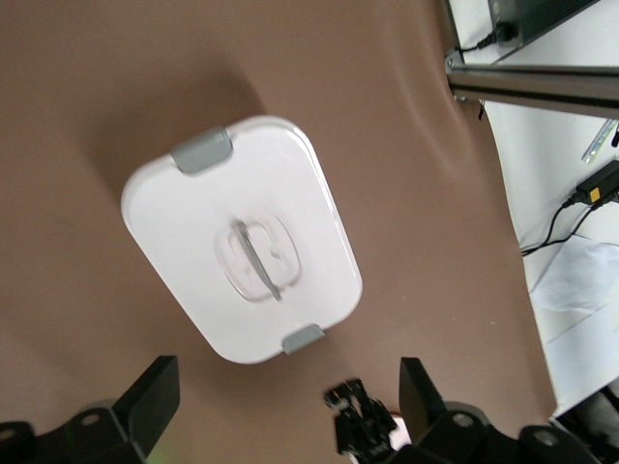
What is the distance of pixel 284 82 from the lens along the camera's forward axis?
55.8 centimetres

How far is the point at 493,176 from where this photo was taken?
2.436 feet

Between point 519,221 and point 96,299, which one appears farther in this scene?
point 519,221

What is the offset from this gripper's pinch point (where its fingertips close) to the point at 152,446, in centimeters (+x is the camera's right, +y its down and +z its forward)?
(-4.5, 1.0, -3.7)

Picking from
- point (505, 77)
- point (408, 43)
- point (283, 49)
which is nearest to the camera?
point (505, 77)

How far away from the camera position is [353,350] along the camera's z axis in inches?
32.64

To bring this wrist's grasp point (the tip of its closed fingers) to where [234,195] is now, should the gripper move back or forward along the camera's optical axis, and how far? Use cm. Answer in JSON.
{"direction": "forward", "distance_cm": 28.3}

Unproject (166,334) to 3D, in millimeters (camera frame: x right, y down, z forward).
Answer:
(-263, 179, 674)

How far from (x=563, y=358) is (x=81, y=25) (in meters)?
1.364

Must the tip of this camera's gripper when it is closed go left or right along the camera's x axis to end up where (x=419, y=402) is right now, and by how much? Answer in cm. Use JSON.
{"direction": "right", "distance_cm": 4.5}

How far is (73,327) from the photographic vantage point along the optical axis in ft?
2.023

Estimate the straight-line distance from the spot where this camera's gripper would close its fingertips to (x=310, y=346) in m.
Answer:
0.647

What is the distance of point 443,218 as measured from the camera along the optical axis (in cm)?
75.0

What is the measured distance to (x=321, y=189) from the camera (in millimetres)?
477

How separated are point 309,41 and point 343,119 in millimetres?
127

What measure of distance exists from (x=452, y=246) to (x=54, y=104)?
0.726 metres

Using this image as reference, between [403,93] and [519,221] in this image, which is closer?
[403,93]

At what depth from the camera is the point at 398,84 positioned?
610 millimetres

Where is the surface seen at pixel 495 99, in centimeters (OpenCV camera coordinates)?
(26.1, -19.6, 53.1)

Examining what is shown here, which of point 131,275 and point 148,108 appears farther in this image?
point 131,275

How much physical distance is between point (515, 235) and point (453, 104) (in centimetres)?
35.7

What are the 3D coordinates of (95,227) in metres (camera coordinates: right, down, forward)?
(-0.329, -0.013, 0.564)

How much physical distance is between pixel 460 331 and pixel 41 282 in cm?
86.3

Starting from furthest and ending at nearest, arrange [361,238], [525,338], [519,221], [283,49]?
[525,338]
[519,221]
[361,238]
[283,49]

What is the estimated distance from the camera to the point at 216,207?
0.447 m

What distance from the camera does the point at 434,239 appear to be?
0.765 metres

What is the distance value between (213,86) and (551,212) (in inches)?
30.01
